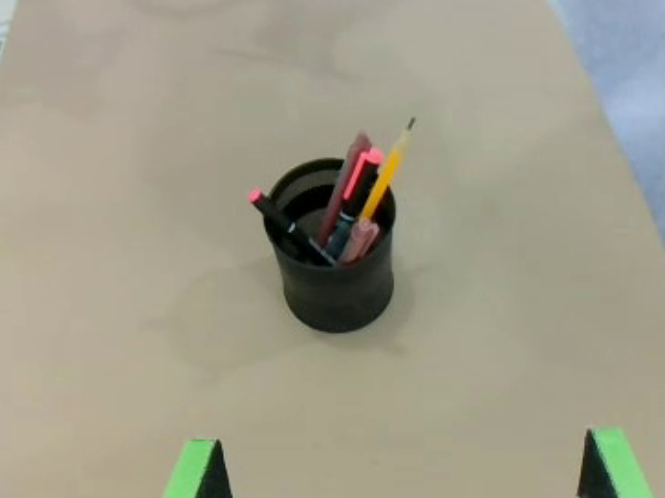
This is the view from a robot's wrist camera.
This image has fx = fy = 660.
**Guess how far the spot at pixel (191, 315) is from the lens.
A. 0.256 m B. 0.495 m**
B

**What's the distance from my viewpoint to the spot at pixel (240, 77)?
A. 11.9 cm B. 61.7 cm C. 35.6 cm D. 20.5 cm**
B

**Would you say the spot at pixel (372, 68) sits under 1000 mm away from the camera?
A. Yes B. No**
A

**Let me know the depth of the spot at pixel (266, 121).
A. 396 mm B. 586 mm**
B

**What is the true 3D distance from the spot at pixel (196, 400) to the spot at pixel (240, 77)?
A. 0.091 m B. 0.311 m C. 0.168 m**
B

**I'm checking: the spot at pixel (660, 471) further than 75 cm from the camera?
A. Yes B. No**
B

